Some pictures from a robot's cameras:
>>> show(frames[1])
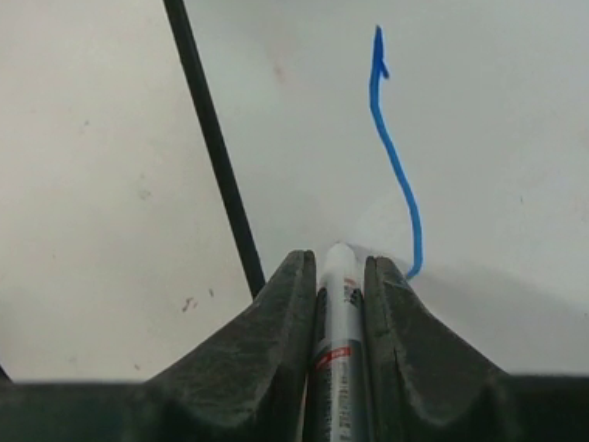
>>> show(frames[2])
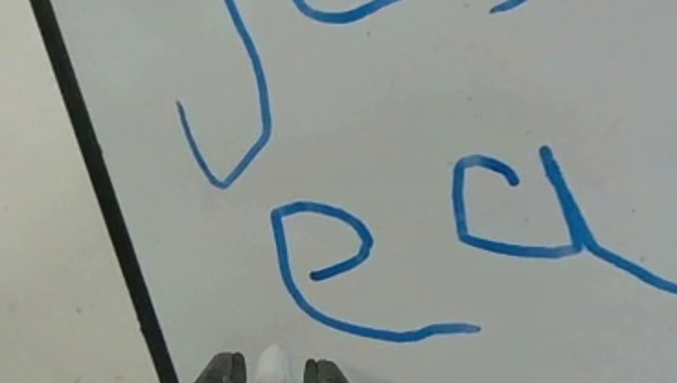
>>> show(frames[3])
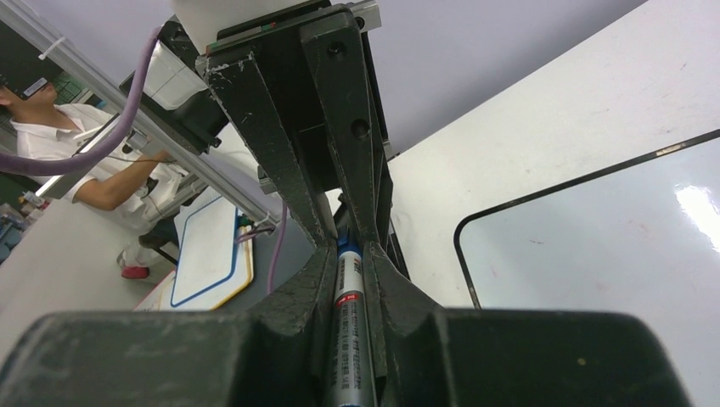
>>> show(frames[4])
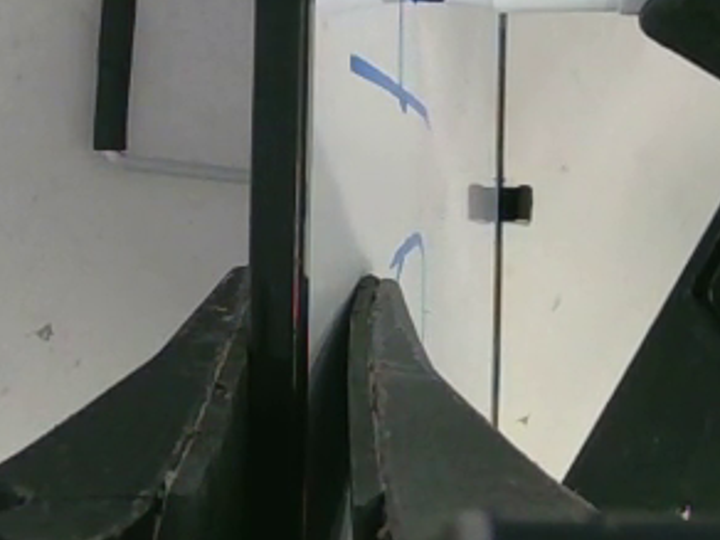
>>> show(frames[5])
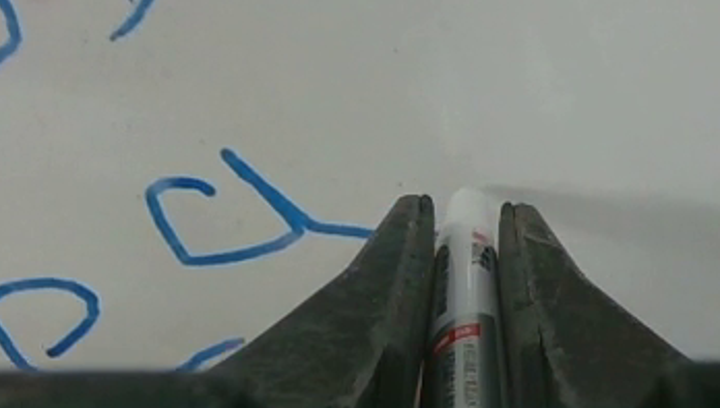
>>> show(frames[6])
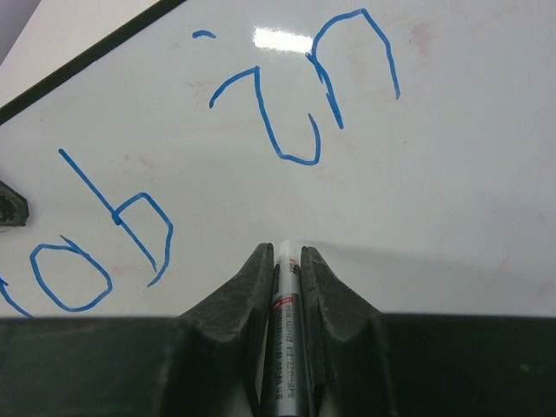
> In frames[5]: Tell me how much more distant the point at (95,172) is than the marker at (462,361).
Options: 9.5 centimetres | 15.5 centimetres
9.5 centimetres
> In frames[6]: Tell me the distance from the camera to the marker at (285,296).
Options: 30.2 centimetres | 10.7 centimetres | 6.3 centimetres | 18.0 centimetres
10.7 centimetres
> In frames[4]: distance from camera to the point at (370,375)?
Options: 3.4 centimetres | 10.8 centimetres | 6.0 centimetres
10.8 centimetres
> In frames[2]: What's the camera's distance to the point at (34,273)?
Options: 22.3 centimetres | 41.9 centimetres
41.9 centimetres
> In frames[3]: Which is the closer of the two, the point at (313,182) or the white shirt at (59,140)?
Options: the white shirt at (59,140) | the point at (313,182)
the point at (313,182)
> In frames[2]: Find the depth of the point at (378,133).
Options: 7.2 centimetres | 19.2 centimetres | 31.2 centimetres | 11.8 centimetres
19.2 centimetres
